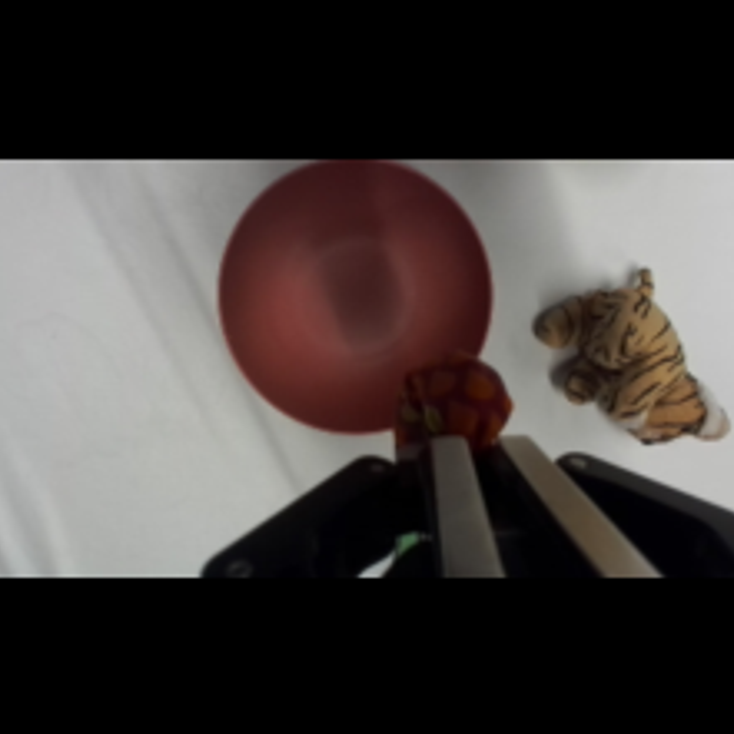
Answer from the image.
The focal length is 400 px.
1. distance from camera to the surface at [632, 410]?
~0.257m.
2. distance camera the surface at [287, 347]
~0.300m.
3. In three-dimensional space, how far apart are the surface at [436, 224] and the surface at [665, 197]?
~0.181m.
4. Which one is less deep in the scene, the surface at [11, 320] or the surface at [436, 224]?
The surface at [436, 224].
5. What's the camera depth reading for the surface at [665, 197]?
~0.297m.
